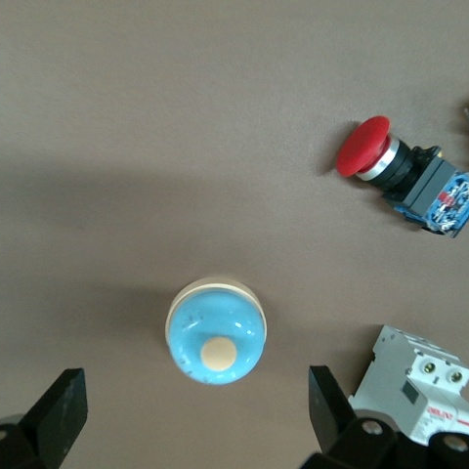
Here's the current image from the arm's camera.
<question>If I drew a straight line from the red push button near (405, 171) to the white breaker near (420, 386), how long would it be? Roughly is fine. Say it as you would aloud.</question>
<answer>five inches</answer>
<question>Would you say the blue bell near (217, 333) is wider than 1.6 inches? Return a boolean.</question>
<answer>true</answer>
